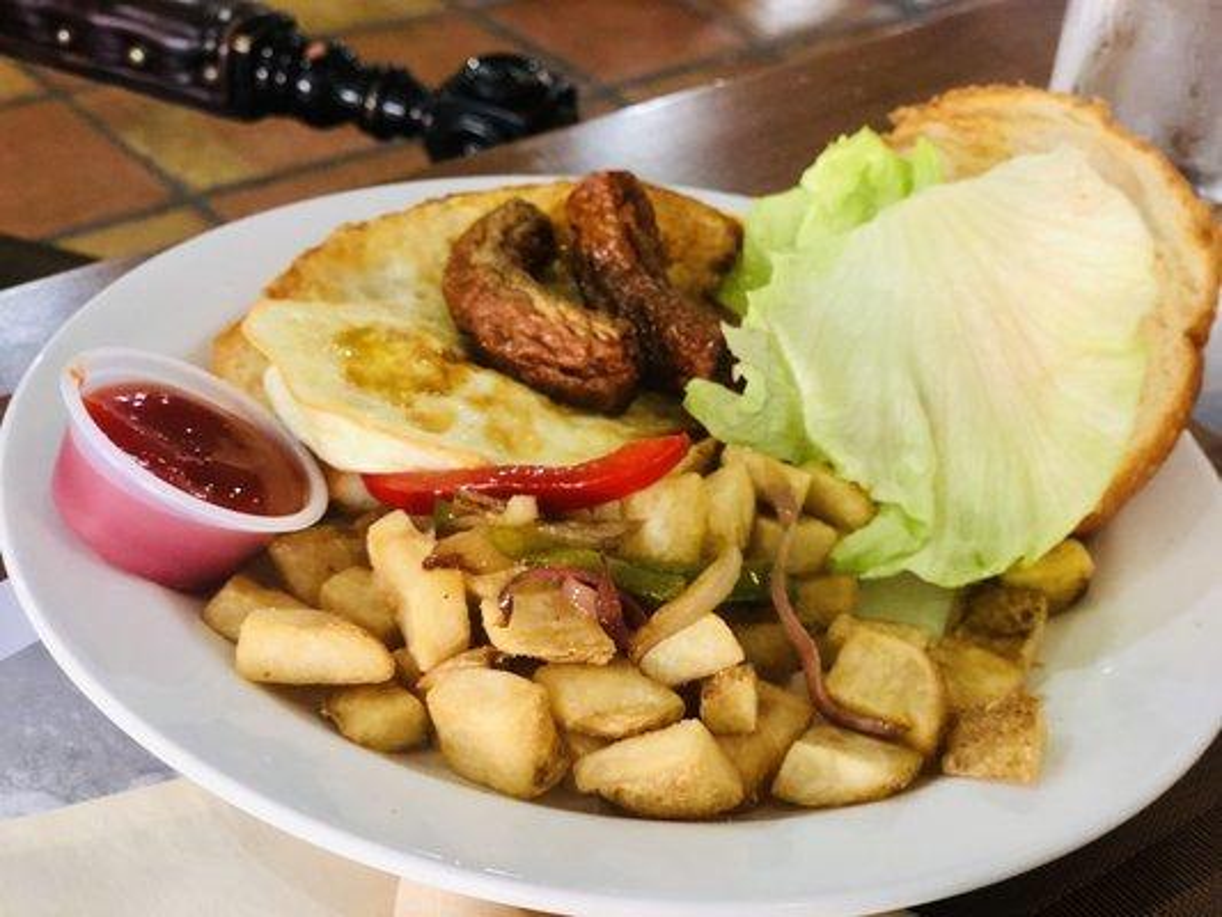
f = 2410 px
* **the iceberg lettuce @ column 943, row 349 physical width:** 11.7 cm
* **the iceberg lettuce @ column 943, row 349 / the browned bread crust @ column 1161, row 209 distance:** 8.1 cm
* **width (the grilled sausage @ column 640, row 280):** 2.3 cm
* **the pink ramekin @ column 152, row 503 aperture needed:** 6.0 cm
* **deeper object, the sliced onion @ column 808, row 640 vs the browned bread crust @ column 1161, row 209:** the browned bread crust
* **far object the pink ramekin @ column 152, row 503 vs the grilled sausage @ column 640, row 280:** the grilled sausage
